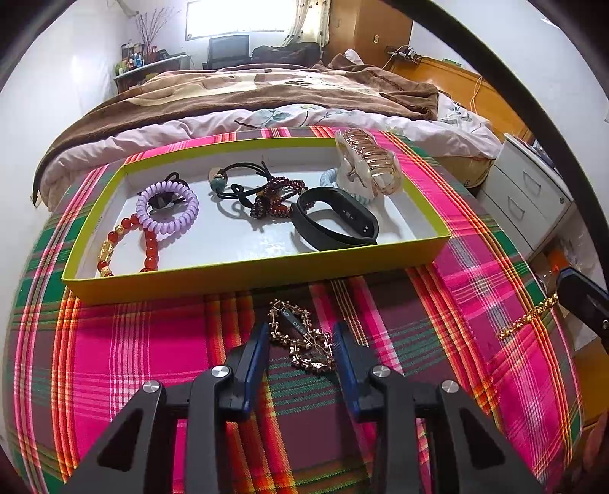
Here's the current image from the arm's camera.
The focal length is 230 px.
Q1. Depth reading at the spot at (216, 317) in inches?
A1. approx. 5.2 inches

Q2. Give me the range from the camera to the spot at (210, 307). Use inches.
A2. approx. 5.3 inches

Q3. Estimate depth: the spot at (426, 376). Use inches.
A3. approx. 4.6 inches

